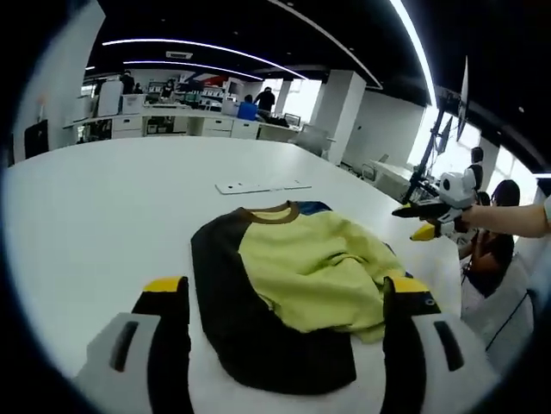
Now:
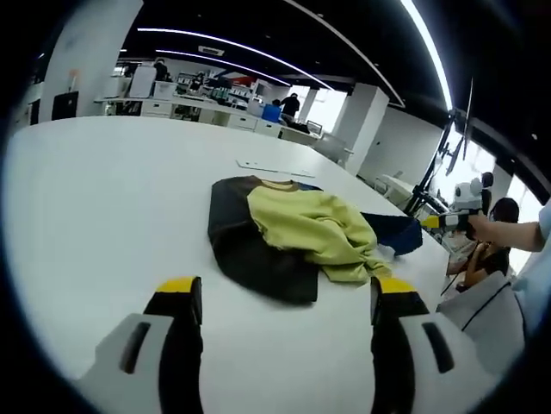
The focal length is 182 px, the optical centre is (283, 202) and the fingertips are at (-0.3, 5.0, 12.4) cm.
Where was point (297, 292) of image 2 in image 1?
[331, 377]
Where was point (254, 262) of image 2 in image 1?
[274, 361]
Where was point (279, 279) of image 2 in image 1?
[309, 372]
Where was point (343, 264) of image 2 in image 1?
[379, 323]
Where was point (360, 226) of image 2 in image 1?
[387, 262]
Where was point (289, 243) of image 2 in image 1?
[313, 324]
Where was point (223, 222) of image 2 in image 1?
[219, 310]
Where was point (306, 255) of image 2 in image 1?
[336, 329]
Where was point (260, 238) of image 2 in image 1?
[273, 319]
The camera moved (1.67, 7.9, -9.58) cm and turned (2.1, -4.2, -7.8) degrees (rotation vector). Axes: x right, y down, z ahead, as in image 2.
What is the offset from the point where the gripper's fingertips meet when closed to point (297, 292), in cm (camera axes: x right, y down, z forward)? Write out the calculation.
Match in image 1: (331, 377)
Lens distortion: too large to triangulate
Estimated depth: about 19.7 cm
Right of the camera: about 1.6 cm
Down from the camera: about 10.7 cm
From the fingertips = (right, down, depth) - fingertips = (1.6, 10.7, 19.7) - (-0.3, 5.0, 12.4) = (1.9, 5.7, 7.3) cm
Between the fingers? no
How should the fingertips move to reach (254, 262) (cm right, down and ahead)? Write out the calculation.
Match in image 1: (274, 361)
Lens distortion: too large to triangulate
Estimated depth: about 21.5 cm
Right of the camera: about -3.6 cm
Down from the camera: about 7.4 cm
From the fingertips = (right, down, depth) - fingertips = (-3.6, 7.4, 21.5) - (-0.3, 5.0, 12.4) = (-3.3, 2.4, 9.1) cm
Between the fingers? no
